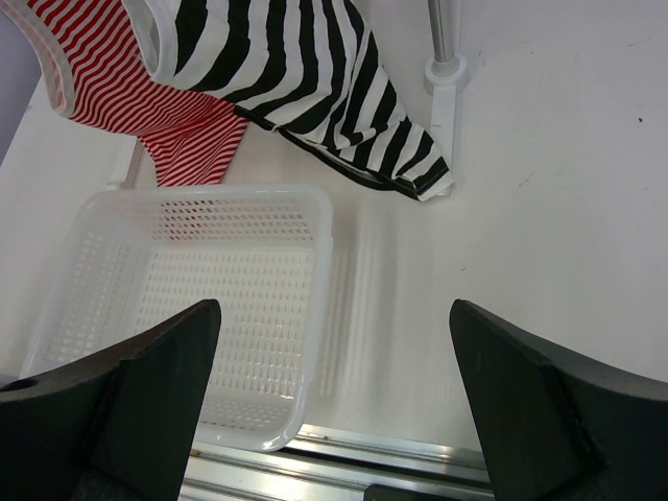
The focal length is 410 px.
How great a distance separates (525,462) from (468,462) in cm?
35.1

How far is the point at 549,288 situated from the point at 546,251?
4.2 centimetres

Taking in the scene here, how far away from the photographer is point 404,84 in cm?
57.3

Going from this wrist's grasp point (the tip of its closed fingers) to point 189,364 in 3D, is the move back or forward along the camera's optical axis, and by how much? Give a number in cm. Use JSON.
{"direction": "back", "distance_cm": 3.0}

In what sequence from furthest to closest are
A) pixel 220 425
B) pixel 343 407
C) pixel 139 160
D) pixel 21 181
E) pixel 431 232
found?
pixel 21 181
pixel 139 160
pixel 431 232
pixel 343 407
pixel 220 425

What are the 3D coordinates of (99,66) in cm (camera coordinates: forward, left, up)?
(46.0, 27.2, 21.5)

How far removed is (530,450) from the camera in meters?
0.089

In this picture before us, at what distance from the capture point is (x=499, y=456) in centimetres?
10.6

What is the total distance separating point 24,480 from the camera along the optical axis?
0.060 meters

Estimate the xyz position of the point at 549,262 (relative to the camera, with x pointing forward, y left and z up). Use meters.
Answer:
(0.438, -0.228, -0.008)

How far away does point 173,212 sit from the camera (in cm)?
51.5

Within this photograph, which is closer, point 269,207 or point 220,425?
point 220,425

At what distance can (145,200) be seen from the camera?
503 millimetres

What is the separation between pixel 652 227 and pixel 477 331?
1.375 feet

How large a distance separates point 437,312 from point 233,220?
0.267m

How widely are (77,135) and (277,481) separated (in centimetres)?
68.7

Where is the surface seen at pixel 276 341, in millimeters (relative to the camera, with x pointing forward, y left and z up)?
(492, 75, -105)

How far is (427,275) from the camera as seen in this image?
0.471 m

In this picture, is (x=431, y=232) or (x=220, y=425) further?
(x=431, y=232)

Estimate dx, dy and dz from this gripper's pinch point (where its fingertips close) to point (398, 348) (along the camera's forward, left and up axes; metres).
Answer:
(0.302, -0.068, -0.083)

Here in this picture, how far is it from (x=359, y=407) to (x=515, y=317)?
0.191m

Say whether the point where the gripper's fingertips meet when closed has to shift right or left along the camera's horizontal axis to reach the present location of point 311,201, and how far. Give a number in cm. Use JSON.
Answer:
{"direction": "left", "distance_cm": 2.7}

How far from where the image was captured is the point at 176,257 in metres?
0.578

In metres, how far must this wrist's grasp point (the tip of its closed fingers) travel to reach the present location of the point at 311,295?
0.246

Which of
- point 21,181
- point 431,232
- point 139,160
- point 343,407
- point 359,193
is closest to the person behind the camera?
point 343,407

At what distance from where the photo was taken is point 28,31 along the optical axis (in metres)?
0.398

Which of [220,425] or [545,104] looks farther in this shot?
[545,104]
